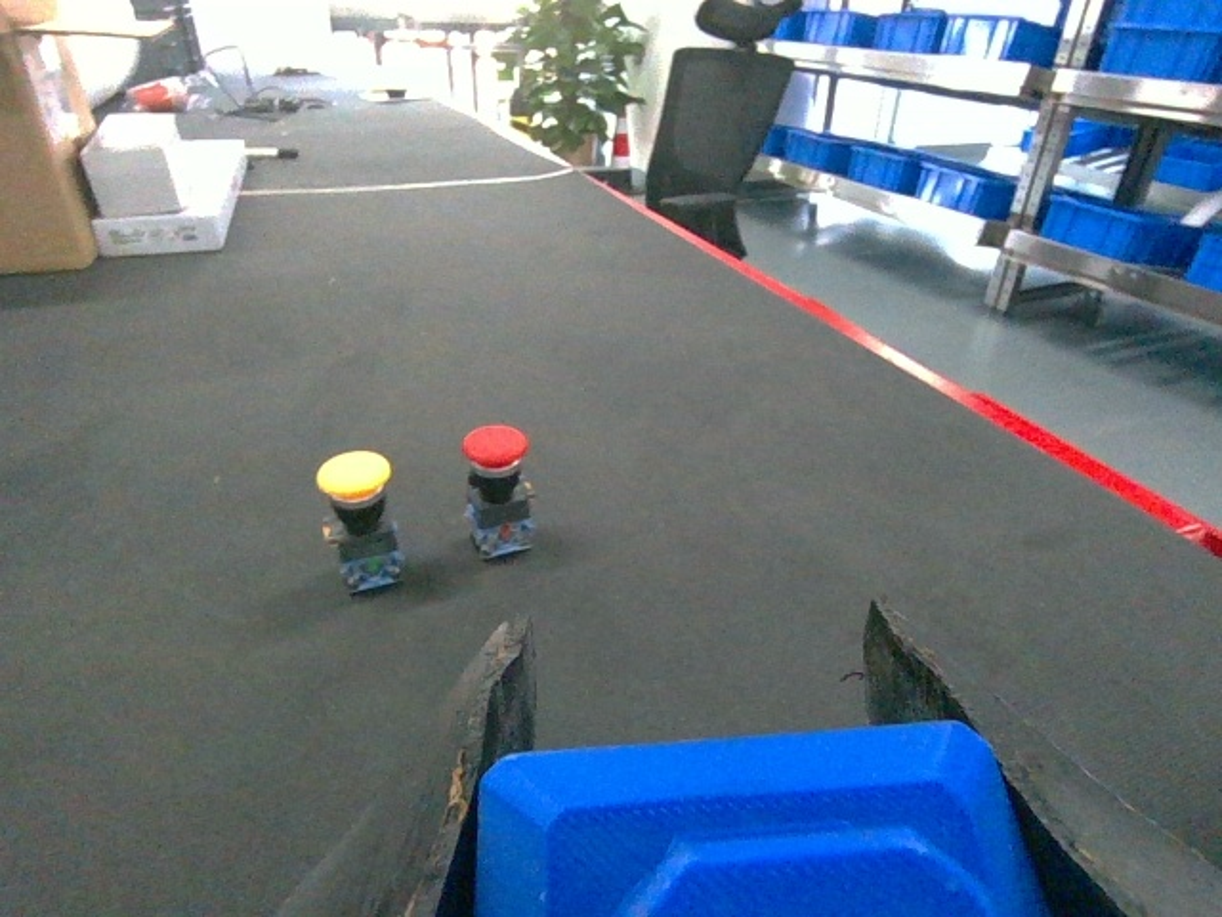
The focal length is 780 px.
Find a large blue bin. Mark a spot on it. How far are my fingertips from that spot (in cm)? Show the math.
Where the fingertips would meet: at (694, 652), depth ≈ 10.0 cm
Large blue bin: at (881, 820), depth ≈ 6.3 cm
Forward = object depth - fingertip depth = 6.3 - 10.0 = -3.7 cm
Right of the fingertips ≈ 1.2 cm
Down from the fingertips ≈ 0.6 cm
Straight-line distance = sqrt(forward^2 + right^2 + down^2) = sqrt((-3.7)^2 + 1.2^2 + 0.6^2) = 3.9 cm
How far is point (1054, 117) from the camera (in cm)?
276.6
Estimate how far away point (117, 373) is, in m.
0.701
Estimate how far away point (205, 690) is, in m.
0.395
